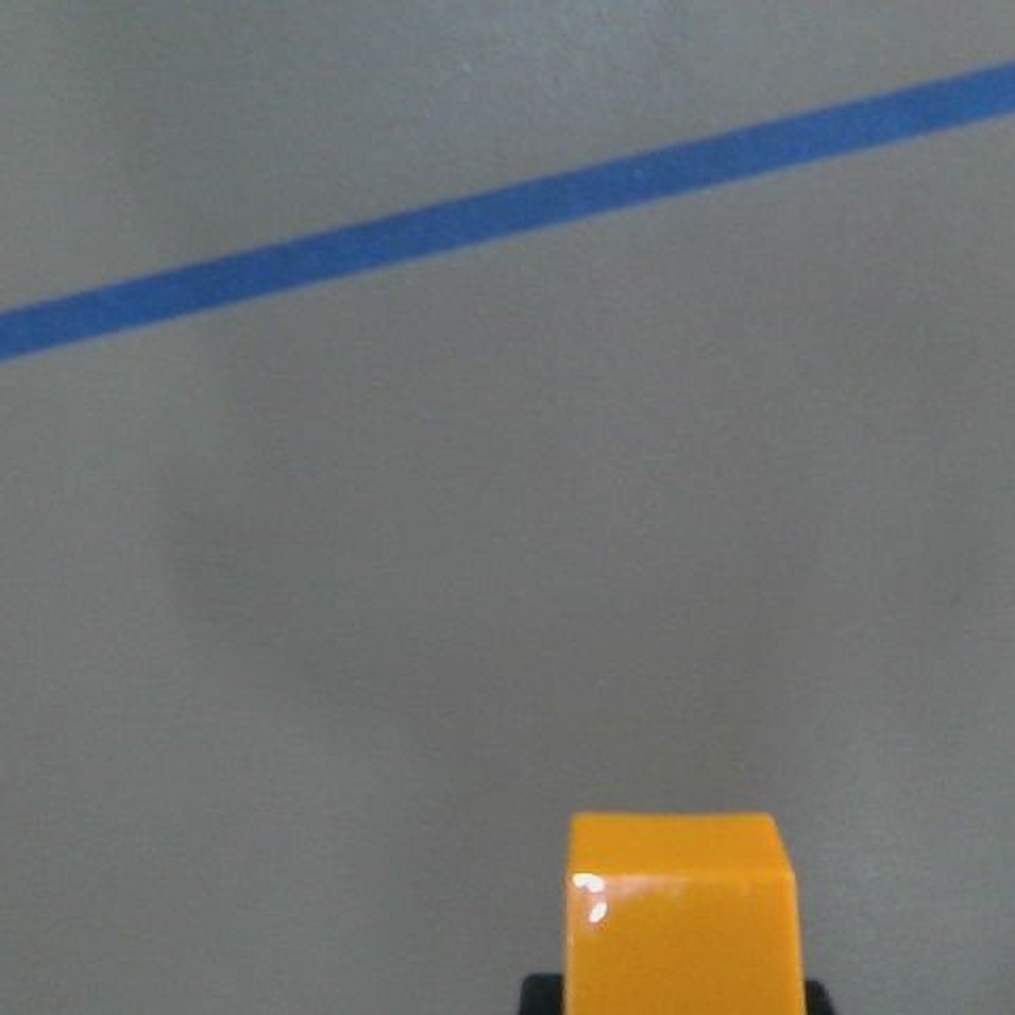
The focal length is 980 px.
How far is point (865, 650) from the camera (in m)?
0.21
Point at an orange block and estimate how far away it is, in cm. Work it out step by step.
Pixel: (684, 903)
Edges: (567, 914), (796, 914)
Size in pixels = 796 − 567 = 229 px
Actual size ≈ 3.1 cm
Depth = focal length × actual size ÷ size in pixels = 980 × 3.1 ÷ 229 = 13.3 cm
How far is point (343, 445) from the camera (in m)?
0.21
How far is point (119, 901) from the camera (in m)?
0.21
